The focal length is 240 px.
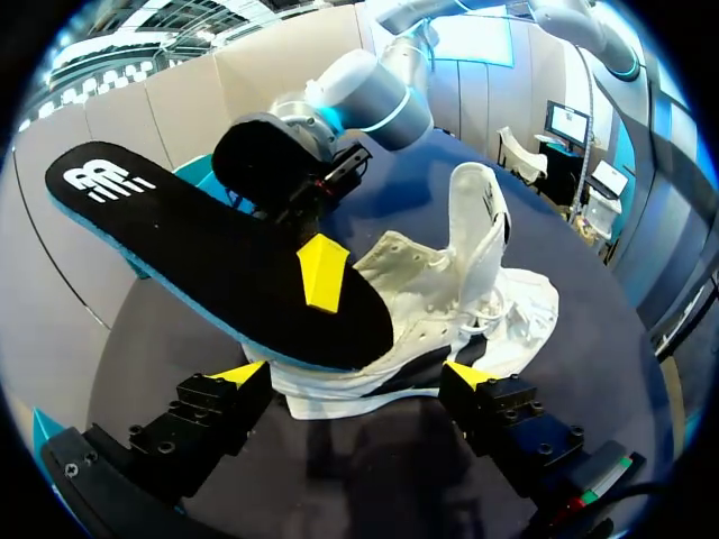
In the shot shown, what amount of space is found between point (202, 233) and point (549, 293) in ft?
0.873

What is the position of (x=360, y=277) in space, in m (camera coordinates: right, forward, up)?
(0.002, 0.157, -0.002)

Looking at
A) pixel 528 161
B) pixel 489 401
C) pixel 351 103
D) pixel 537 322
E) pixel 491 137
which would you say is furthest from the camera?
pixel 491 137

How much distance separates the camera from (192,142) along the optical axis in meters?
1.684

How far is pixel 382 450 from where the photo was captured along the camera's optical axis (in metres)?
0.158

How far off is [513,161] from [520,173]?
111 millimetres

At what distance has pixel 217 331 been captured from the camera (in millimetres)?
266

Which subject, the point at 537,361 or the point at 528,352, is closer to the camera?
the point at 528,352

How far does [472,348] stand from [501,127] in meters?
2.454

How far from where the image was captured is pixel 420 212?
0.386 m

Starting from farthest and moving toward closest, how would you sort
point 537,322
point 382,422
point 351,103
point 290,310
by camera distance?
point 351,103
point 382,422
point 537,322
point 290,310

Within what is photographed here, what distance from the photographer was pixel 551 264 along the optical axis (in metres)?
0.264

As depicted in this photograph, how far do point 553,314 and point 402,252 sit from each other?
0.516 feet

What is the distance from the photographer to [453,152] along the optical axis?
60.1 centimetres

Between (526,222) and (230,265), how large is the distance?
1.430 feet

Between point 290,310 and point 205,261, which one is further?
point 290,310

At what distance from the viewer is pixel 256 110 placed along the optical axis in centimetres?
181.0

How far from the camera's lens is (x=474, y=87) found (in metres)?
1.414

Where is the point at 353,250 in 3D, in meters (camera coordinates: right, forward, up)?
(-0.006, 0.339, 0.035)

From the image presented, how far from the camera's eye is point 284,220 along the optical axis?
0.173 meters

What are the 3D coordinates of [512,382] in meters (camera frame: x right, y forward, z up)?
(0.059, 0.069, -0.040)

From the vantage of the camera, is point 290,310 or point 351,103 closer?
point 290,310

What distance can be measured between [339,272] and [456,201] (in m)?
0.084
